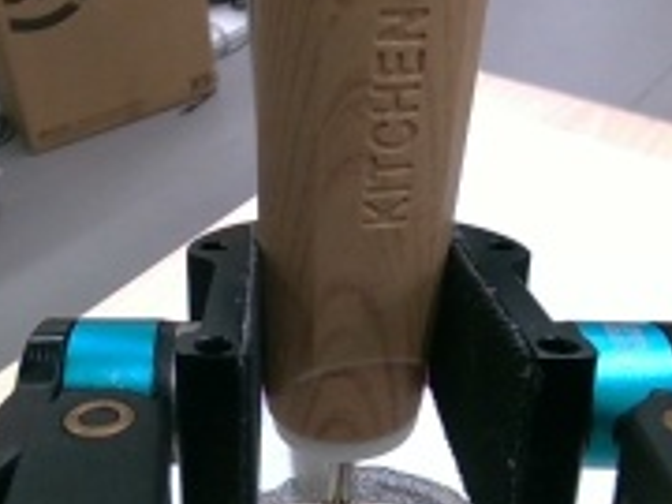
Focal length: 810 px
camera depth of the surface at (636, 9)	9 ft
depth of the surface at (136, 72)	6 ft
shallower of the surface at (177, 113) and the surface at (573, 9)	the surface at (177, 113)
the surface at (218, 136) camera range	6 ft
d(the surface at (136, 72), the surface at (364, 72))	6 ft
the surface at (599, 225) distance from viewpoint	2 ft
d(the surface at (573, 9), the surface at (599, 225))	7 ft
